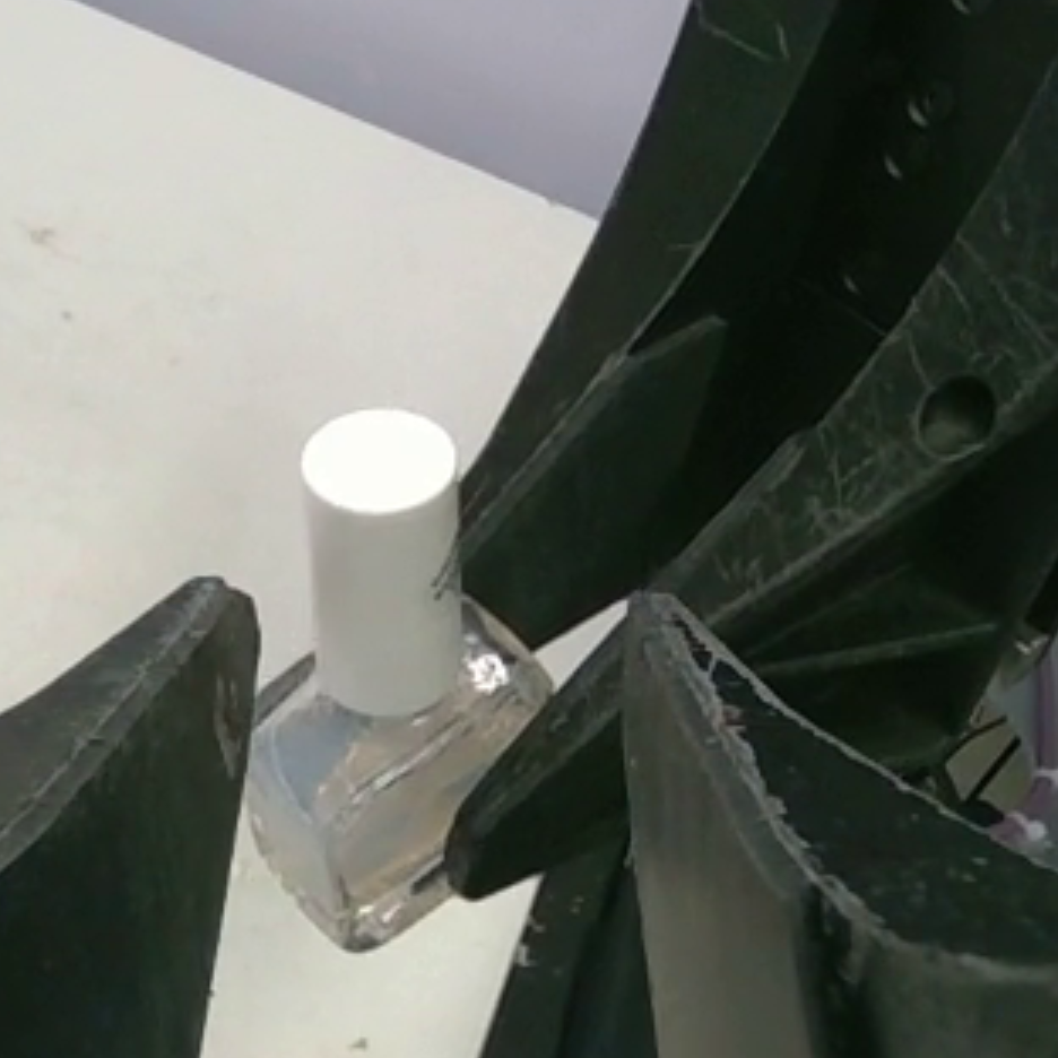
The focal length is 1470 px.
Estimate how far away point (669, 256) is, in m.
0.187
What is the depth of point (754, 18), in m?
0.181
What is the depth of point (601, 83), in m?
0.804
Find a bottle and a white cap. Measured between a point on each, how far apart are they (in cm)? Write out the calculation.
Bottle: at (395, 713), depth ≈ 15.9 cm
White cap: at (384, 452), depth ≈ 14.3 cm
Offset across the image ≈ 2.8 cm
Depth offset = 15.9 - 14.3 = 1.6 cm
Straight-line distance = √(offset across the image² + depth offset²) = √(2.8² + 1.6²) = 3.2 cm
